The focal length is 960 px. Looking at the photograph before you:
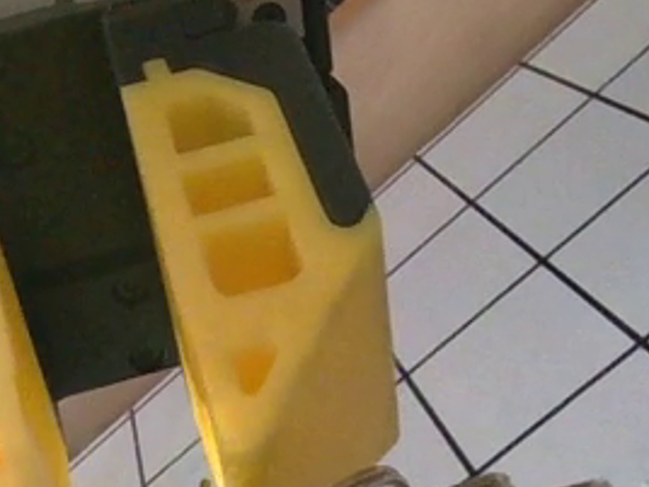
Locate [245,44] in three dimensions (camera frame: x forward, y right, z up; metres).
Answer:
(0.135, -0.011, 0.028)

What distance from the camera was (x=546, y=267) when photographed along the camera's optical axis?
0.56 m

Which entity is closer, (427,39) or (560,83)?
(560,83)

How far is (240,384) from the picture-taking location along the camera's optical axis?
3.93 inches

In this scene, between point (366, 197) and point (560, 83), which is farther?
point (560, 83)

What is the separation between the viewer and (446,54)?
0.79 metres

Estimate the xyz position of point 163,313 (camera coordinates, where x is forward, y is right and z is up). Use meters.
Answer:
(0.168, -0.029, -0.012)

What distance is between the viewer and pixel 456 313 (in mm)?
583

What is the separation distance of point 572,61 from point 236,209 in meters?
0.62

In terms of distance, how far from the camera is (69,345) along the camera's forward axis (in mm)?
165

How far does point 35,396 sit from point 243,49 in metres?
0.06

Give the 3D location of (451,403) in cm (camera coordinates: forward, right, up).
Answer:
(53.1, 6.7, -8.7)

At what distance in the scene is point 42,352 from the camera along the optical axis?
0.536ft

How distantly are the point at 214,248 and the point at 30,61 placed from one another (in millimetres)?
52

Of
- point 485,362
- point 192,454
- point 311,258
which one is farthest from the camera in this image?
point 192,454

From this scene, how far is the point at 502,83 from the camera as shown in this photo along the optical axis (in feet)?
2.43

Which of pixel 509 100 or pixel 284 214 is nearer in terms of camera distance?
pixel 284 214

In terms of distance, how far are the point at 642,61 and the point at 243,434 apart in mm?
600

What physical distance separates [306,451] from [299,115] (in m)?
0.04

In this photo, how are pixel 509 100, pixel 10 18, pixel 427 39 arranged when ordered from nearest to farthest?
pixel 10 18, pixel 509 100, pixel 427 39

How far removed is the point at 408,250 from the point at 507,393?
176 millimetres

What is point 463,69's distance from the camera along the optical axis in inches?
31.46

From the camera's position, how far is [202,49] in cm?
13.5
